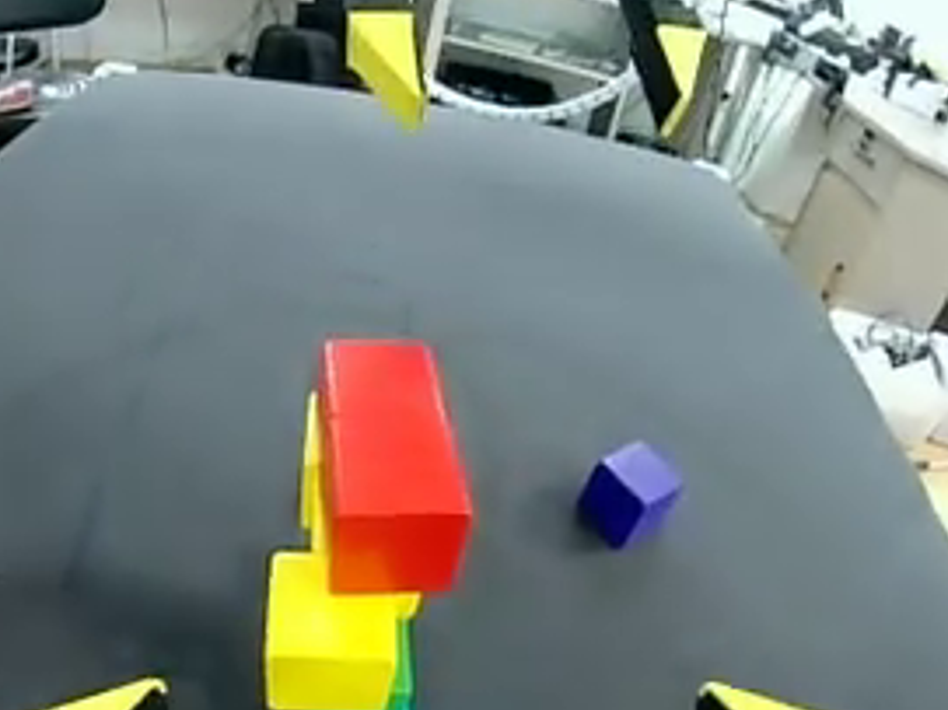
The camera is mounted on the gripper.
Query: In a depth map from this camera where larger values mean farther, would the purple cube near (631, 487) have a smaller value than the yellow cube near (330, 645)?
Result: No
Query: Using a heat-style depth colormap where near is light and far is dark, would the purple cube near (631, 487) or the yellow cube near (330, 645) be the lighter patch? Answer the purple cube near (631, 487) or the yellow cube near (330, 645).
Result: The yellow cube
Query: Which half of the photo could you skip when looking for the purple cube near (631, 487), right or left?
Result: Left
Query: In photo terms, if a rope tied to the purple cube near (631, 487) is pulled leftwards, does the purple cube near (631, 487) move toward the centre or away from the centre?
Result: Toward the centre
Query: To push the yellow cube near (330, 645) aside, should the gripper travel along the left or right part of the frame?
Result: Left
